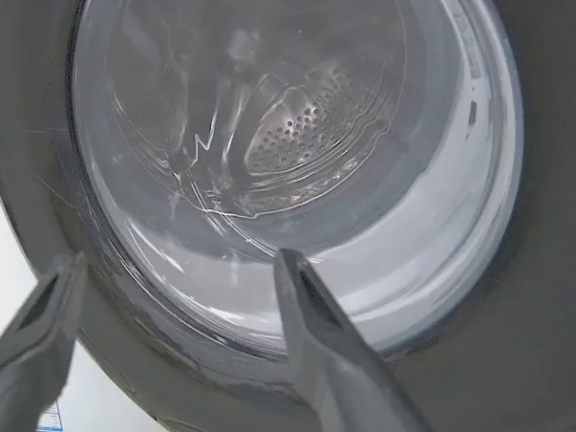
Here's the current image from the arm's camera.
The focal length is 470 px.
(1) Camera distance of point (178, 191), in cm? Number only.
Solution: 46.7
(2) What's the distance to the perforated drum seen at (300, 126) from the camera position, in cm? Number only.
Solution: 45.8
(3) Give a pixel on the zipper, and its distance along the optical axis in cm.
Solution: Zipper not visible.
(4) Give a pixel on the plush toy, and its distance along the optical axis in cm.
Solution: Not found.
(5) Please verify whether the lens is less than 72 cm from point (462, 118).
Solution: Yep.
